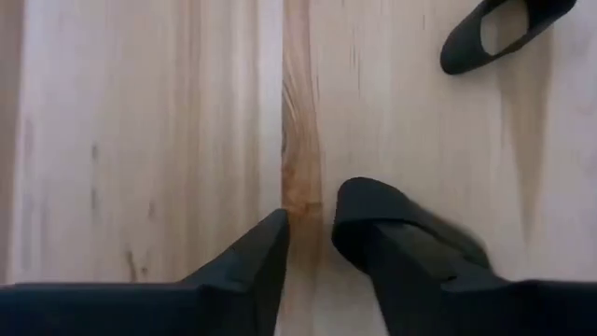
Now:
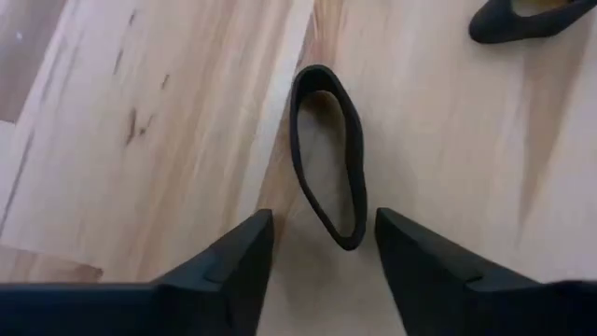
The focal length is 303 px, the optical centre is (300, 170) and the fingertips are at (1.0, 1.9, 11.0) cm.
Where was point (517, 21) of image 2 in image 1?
[486, 57]
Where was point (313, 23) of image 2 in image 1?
[287, 102]
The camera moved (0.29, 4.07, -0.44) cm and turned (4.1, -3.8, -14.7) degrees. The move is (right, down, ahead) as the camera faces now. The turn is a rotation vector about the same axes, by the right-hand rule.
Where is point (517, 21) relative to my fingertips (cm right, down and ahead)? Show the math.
Same point in image 1: (486, 57)
Lens distortion: small
With the camera's turn undone = (486, 57) rotated by (-4.1, 3.8, 14.7) degrees = (532, 131)
Parallax in y = 131 − 21 = 110 px
Pixels from centre = 131 − 170 = -39 px
Depth = (focal length × move down − pixels from centre × move ahead) / parallax = (303 × 4.07 − (-39) × (-0.44)) / 110 = (1233.21 − 17.16) / 110 = 1216.05 / 110 = 11.1 cm
Right of the camera ≈ 8.1 cm
Down from the camera ≈ -5.5 cm
From the fingertips = (right, down, depth) − fingertips = (8.1, -5.5, 11.1) − (1.0, 1.9, 11.0) = (7.1, -7.4, 0.1) cm
If I closed now, would that point be between the fingertips? no
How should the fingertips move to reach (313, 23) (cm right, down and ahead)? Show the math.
Same point in image 1: (287, 102)
Lens distortion: small
With the camera's turn undone = (287, 102) rotated by (-4.1, 3.8, 14.7) degrees = (322, 126)
Parallax in y = 126 − 23 = 103 px
Pixels from centre = 126 − 170 = -44 px
Depth = (focal length × move down − pixels from centre × move ahead) / parallax = (303 × 4.07 − (-44) × (-0.44)) / 103 = (1233.21 − 19.36) / 103 = 1213.85 / 103 = 11.8 cm
Right of the camera = (x − centre x) × depth / focal length = (313 − 300) × 11.8 / 303 = 0.5 cm
Down from the camera = (y − centre y) × depth / focal length = (23 − 170) × 11.8 / 303 = -5.7 cm
From the fingertips = (right, down, depth) − fingertips = (0.5, -5.7, 11.8) − (1.0, 1.9, 11.0) = (-0.5, -7.6, 0.8) cm
If I closed now, would that point be between the fingertips? no
